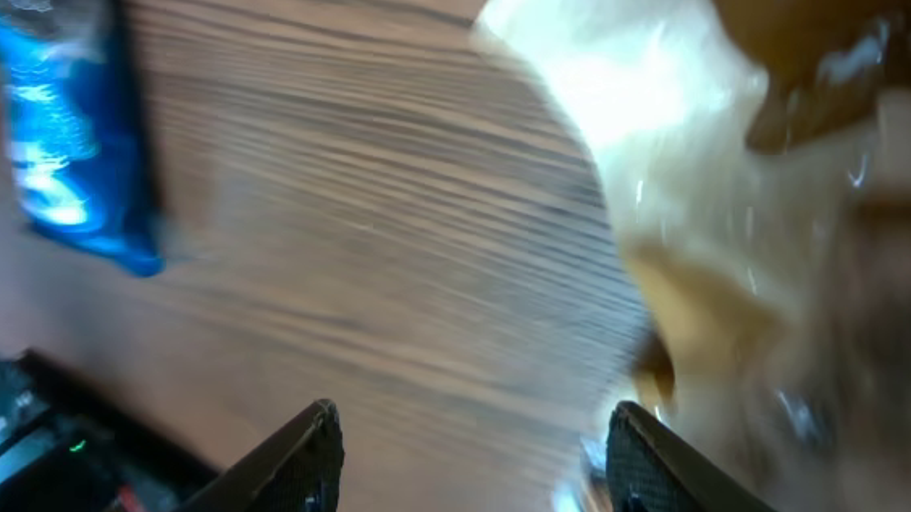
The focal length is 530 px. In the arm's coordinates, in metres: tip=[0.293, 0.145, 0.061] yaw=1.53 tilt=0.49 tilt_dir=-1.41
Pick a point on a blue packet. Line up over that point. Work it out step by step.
Blue packet: at (68, 78)
Going straight down, the gripper lands at: (586, 251)
Gap right in the image ≈ -0.187 m
Gap up in the image ≈ 0.032 m
Image right, in the arm's axes = (cos(yaw), sin(yaw)) = (cos(1.53), sin(1.53)) = (0.041, 0.999)
Image up, in the arm's axes = (-sin(yaw), cos(yaw)) = (-0.999, 0.041)
Move = gap right · image right + gap up · image up = -0.187 · (0.041, 0.999) + 0.032 · (-0.999, 0.041) = (-0.040, -0.186) m
Goal = tip + move = (0.293, 0.145) + (-0.040, -0.186) = (0.253, -0.041) m
Distance to move = √((-0.040)² + (-0.186)²) = 0.190 m
Lined up already (within 0.02 m)? 0.190 ≥ 0.02, so no
